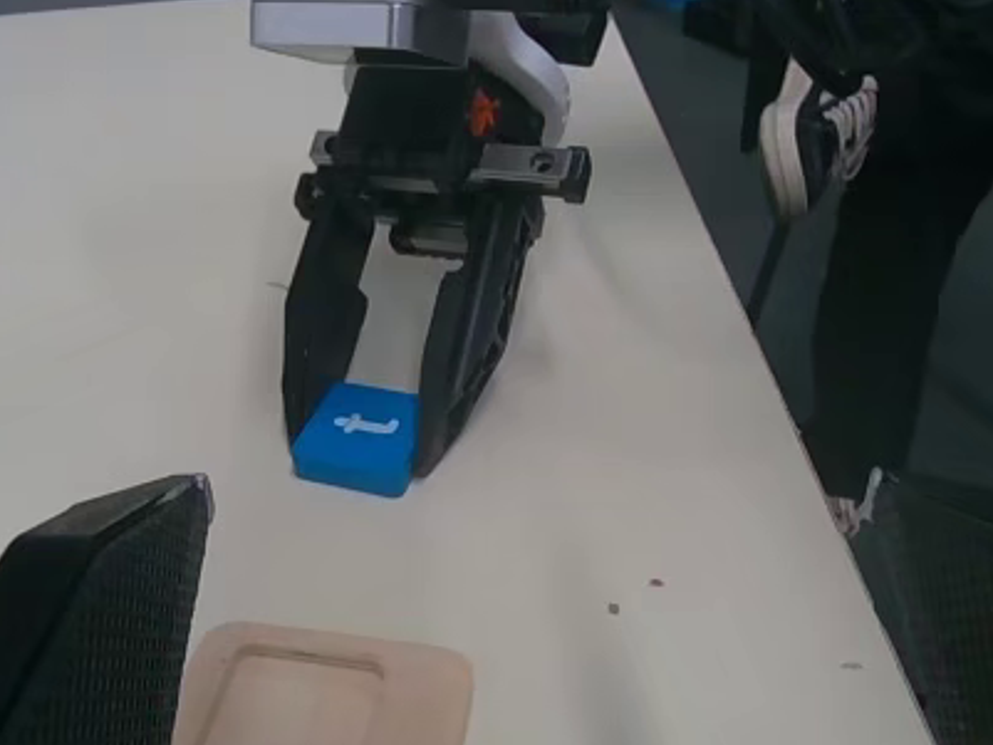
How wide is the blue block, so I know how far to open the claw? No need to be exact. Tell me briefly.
3 cm or so.
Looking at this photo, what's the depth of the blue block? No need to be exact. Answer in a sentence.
It's roughly 26 cm from the lens.
